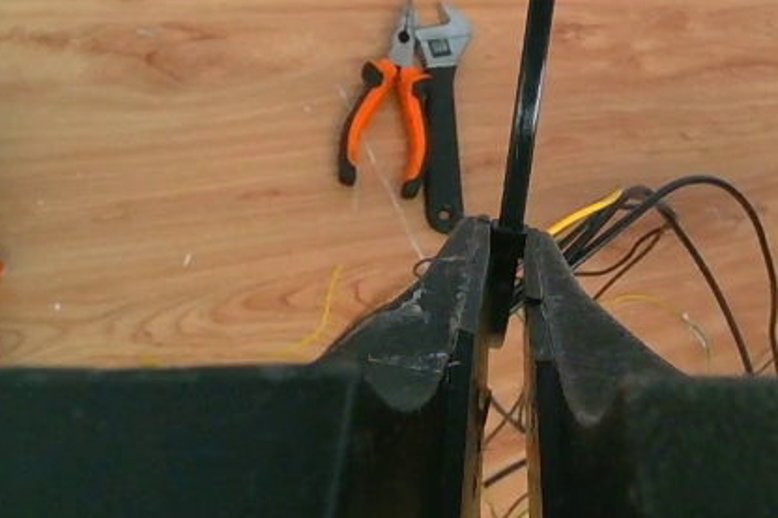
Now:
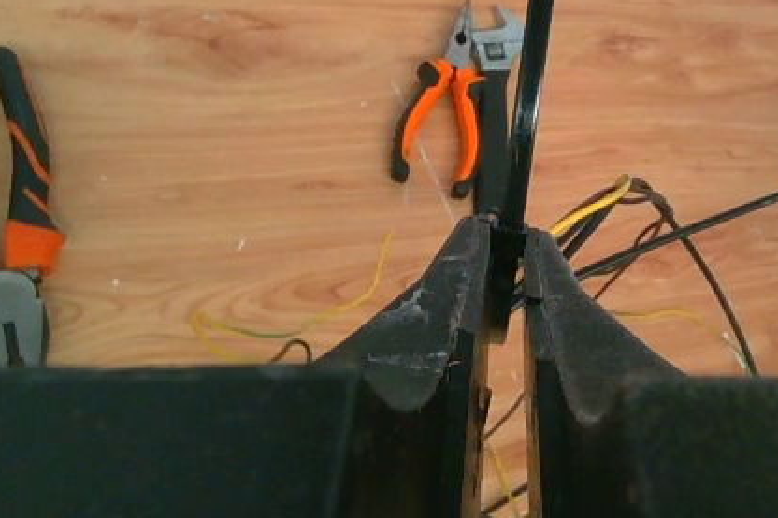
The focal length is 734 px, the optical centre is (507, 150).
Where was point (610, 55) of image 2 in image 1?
[559, 44]
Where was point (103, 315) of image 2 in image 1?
[46, 340]
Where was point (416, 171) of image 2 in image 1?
[363, 173]
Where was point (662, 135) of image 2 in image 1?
[615, 121]
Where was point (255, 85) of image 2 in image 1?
[195, 97]
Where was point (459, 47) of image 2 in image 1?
[402, 46]
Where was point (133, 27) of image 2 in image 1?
[65, 46]
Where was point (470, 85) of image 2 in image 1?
[415, 83]
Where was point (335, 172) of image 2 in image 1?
[281, 180]
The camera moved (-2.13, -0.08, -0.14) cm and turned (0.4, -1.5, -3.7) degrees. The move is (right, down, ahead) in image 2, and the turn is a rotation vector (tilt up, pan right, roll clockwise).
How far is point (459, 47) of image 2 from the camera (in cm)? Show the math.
Match in image 1: (402, 46)
Lens distortion: small
With the camera's turn undone = (402, 46) rotated by (-0.4, 1.5, 3.7) degrees = (428, 46)
Parallax in x = 428 - 459 = -31 px
Pixels from centre = 428 - 507 = -79 px
Depth = (focal length · move right - pixels from centre · move ahead) / parallax = (734 · (-2.13) - (-79) · (-0.14)) / (-31) = (-1563.42 - 11.06) / (-31) = -1574.48 / (-31) = 50.8 cm
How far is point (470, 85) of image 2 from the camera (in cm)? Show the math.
Match in image 1: (415, 83)
Lens distortion: small
With the camera's turn undone = (415, 83) rotated by (-0.4, 1.5, 3.7) degrees = (439, 83)
Parallax in x = 439 - 470 = -31 px
Pixels from centre = 439 - 507 = -68 px
Depth = (focal length · move right - pixels from centre · move ahead) / parallax = (734 · (-2.13) - (-68) · (-0.14)) / (-31) = (-1563.42 - 9.52) / (-31) = -1572.94 / (-31) = 50.7 cm
